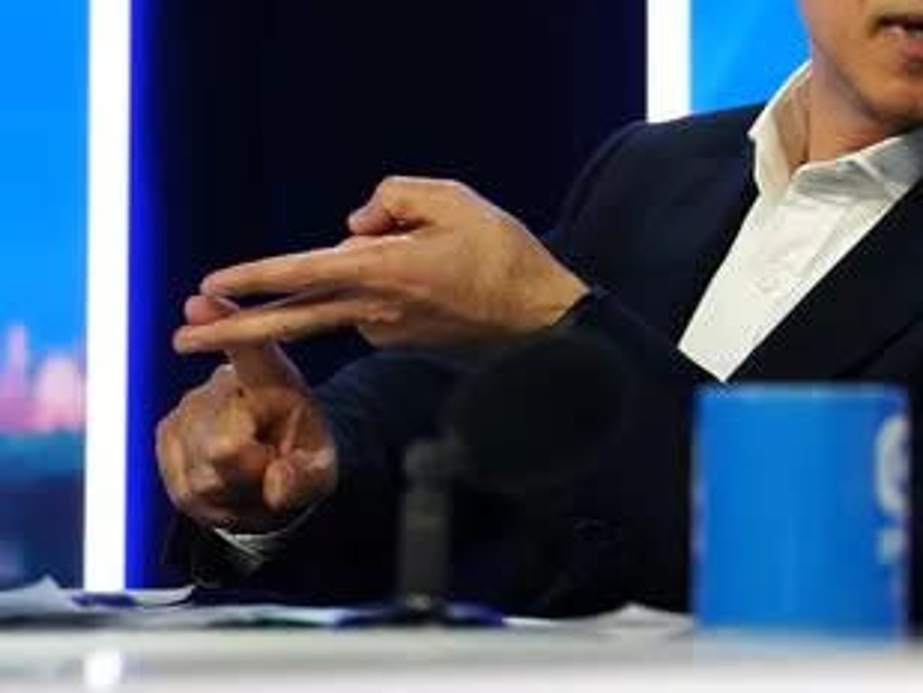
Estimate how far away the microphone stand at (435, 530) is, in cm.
390.2
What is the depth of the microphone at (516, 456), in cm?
383.8
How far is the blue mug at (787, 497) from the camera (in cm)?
380.7
